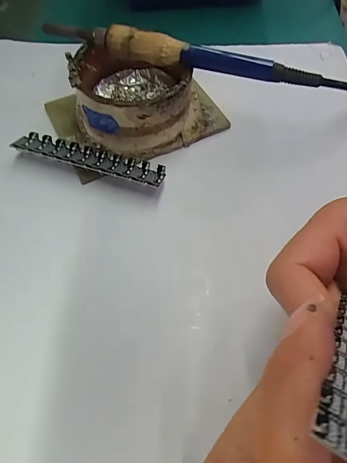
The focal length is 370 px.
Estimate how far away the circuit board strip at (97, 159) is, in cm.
25.4
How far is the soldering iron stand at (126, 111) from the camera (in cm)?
26.9
